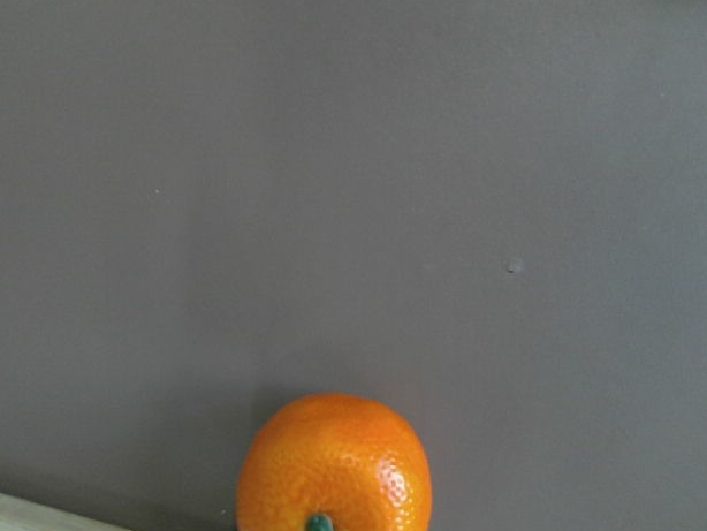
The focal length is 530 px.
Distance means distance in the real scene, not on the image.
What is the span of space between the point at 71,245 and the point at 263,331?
9.7 centimetres

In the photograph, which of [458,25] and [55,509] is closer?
[458,25]

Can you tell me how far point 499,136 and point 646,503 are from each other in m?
0.166

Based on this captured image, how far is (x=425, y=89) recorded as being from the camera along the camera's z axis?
22.7 cm

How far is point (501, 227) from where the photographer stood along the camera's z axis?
0.741 ft

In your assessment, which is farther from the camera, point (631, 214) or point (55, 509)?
point (55, 509)

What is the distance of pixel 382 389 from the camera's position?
232 millimetres

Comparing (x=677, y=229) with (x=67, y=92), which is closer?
(x=677, y=229)

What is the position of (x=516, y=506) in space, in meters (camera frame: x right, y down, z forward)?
(0.069, 0.102, 0.228)

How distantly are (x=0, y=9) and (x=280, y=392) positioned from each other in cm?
22.0

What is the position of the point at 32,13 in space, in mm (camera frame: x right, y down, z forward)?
(-149, -117, 244)

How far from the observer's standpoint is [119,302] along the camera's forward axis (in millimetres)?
242

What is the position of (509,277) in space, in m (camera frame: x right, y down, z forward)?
(0.066, 0.005, 0.226)

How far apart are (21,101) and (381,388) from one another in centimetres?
21.1

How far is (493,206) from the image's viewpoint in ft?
0.741

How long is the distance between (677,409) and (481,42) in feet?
0.570

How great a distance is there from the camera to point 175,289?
9.43 inches

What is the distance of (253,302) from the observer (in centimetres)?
23.6

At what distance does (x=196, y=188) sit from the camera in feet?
0.780

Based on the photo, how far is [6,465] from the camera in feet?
0.817

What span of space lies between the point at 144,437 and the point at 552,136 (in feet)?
0.730
